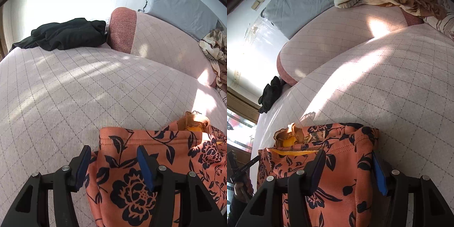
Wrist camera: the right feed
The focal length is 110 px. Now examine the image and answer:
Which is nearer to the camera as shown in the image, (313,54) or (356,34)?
(356,34)

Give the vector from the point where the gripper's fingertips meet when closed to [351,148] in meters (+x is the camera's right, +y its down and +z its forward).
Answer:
(0.007, 0.001, 0.016)

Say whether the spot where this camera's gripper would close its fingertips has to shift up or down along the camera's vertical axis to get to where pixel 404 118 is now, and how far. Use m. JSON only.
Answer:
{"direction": "up", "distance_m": 0.040}

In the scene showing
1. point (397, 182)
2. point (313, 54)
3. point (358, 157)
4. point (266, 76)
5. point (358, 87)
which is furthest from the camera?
point (266, 76)

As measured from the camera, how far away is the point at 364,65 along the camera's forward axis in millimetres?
259

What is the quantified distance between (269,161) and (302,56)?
455 millimetres

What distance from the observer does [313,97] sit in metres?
0.325

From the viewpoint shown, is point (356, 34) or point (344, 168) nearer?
point (344, 168)

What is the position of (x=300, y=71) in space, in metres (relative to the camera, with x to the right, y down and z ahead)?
(-0.209, -0.220, 0.505)

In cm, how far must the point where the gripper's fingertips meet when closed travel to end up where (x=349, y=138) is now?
3.0

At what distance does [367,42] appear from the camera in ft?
1.085

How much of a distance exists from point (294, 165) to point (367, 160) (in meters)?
0.154

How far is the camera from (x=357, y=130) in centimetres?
15.0

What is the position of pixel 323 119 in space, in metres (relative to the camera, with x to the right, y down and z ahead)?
(-0.041, 0.014, 0.251)

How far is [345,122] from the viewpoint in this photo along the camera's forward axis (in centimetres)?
20.8

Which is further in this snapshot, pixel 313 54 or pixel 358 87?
pixel 313 54

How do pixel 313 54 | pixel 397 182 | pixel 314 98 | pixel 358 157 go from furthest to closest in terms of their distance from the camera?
pixel 313 54 > pixel 314 98 > pixel 358 157 > pixel 397 182

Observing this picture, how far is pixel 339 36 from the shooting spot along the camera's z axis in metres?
0.360

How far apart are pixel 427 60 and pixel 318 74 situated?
1.208ft

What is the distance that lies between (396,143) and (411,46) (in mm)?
248

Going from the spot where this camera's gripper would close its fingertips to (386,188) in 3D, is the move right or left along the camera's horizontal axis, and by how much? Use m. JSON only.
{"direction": "right", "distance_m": 0.025}

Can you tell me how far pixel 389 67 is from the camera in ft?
0.679

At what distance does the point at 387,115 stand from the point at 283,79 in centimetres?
62.0

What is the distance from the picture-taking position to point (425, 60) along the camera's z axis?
0.155m

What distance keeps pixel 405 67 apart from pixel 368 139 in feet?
0.564

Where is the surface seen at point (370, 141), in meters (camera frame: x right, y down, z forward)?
(0.036, 0.035, 0.127)

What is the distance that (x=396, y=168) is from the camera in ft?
0.389
